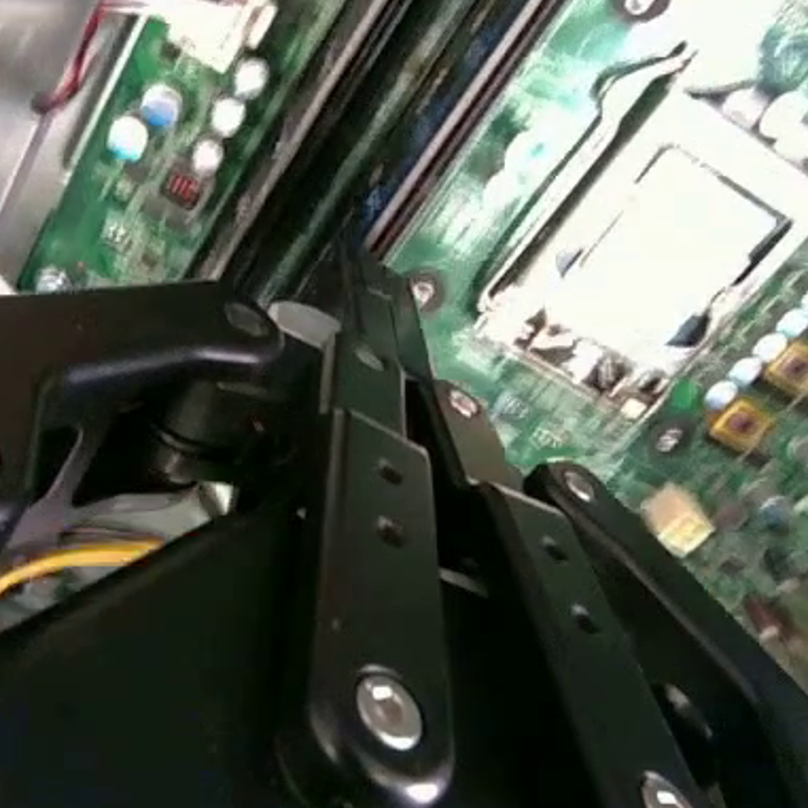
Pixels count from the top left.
- Do you know how wide the processor socket is in millimeters? No need to be exact. Just the number.
= 66
- How far into the scene is the processor socket, counting from the camera in millimeters? No need to be exact. Just the number.
= 176
- From the camera, how far is the motherboard at pixel <690, 257> in millimeters? No need to be exact. Just the number.
= 180
